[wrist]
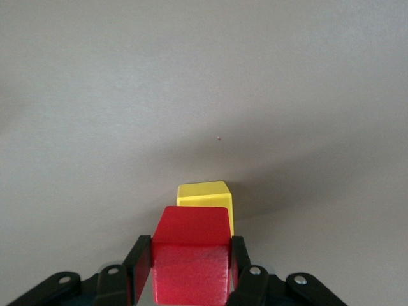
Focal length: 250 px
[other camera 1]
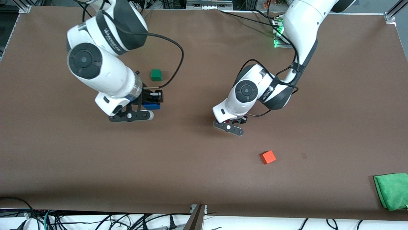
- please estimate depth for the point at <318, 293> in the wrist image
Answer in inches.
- 3.8 inches.
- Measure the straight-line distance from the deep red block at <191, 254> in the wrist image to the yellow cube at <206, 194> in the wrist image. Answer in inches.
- 3.5 inches.
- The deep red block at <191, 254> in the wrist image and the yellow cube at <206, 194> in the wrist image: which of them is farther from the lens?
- The yellow cube.
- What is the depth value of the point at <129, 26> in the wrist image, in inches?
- 9.4 inches.
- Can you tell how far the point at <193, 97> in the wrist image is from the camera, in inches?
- 10.0 inches.
